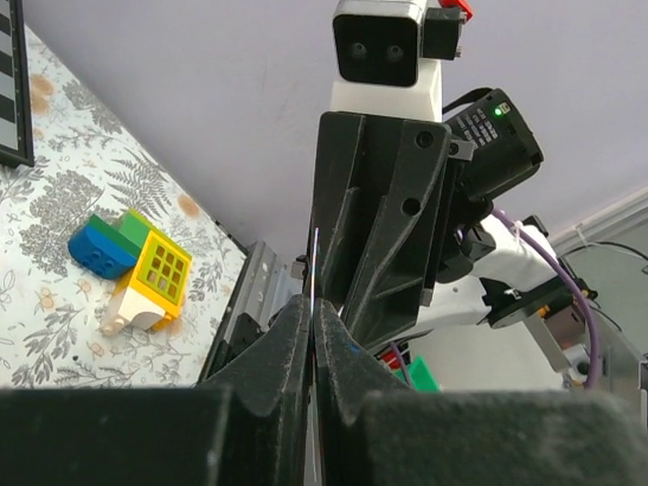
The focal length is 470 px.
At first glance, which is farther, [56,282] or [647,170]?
[647,170]

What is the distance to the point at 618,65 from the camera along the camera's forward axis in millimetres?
625

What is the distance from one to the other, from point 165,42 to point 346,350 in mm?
663

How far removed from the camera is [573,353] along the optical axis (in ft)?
1.83

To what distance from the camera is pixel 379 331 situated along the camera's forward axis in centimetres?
22.2

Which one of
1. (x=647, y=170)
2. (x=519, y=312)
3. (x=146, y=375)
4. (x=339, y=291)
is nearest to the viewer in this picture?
(x=339, y=291)

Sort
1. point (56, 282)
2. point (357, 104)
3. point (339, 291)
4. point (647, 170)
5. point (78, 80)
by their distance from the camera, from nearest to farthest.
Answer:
point (339, 291)
point (357, 104)
point (56, 282)
point (78, 80)
point (647, 170)

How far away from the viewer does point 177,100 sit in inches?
26.95

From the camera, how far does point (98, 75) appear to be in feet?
2.17

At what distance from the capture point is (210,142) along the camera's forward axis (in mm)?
719

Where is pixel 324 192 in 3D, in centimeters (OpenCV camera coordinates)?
(0.0, -2.4, 21.9)

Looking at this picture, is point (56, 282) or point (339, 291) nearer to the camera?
point (339, 291)

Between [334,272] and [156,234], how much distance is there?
0.40 m

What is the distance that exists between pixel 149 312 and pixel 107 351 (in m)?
0.05

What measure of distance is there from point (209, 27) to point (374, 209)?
52.4 cm

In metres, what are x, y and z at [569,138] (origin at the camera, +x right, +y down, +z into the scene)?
(0.363, -0.155, 0.690)

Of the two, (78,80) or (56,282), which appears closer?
(56,282)

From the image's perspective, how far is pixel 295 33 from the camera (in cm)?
63.0

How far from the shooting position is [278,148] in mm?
722

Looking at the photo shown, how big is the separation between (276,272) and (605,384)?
0.51 m

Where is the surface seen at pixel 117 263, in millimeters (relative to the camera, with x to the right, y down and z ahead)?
(-212, 21, 473)

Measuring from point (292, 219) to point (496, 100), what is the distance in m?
0.54

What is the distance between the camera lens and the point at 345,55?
0.23 meters
